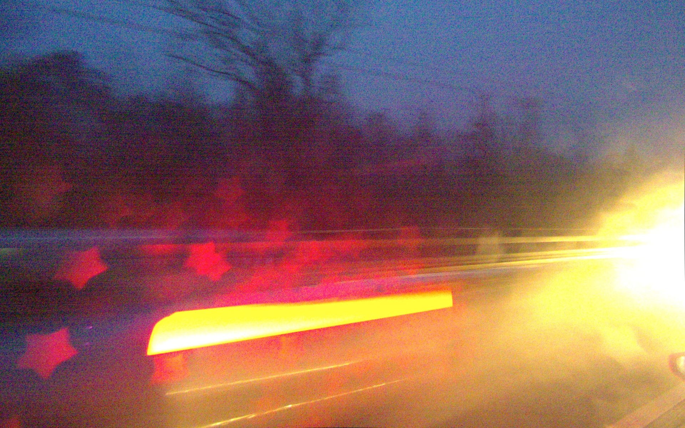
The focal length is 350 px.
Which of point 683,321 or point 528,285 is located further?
point 528,285

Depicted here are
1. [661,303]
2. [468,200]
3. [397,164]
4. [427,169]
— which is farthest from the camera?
[427,169]

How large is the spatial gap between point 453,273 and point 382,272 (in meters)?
0.76

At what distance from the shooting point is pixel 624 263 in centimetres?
1151

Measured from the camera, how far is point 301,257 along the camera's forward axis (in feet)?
7.52

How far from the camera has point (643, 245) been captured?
39.6 ft

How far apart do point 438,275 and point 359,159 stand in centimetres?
2440

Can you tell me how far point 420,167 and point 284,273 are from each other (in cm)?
4539

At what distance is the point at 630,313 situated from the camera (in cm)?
572

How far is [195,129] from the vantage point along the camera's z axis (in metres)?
19.1

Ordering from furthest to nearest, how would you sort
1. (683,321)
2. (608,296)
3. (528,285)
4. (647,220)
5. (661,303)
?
1. (647,220)
2. (528,285)
3. (608,296)
4. (661,303)
5. (683,321)

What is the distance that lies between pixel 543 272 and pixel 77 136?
2213cm

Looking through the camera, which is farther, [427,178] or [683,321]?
[427,178]

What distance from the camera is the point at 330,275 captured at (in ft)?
8.08

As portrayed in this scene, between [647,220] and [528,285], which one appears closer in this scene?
[528,285]

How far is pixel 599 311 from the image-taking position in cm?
589

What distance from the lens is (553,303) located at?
625cm

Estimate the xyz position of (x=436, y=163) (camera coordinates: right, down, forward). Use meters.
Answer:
(11.91, -6.70, 45.71)

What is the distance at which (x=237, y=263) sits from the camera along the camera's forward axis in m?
1.98

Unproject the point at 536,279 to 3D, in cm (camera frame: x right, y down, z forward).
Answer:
(471, 150, 866)

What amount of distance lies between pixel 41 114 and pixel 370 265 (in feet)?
72.4

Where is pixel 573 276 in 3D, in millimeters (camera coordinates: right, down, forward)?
(5913, 1501, 9114)

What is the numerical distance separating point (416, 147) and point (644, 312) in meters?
43.8
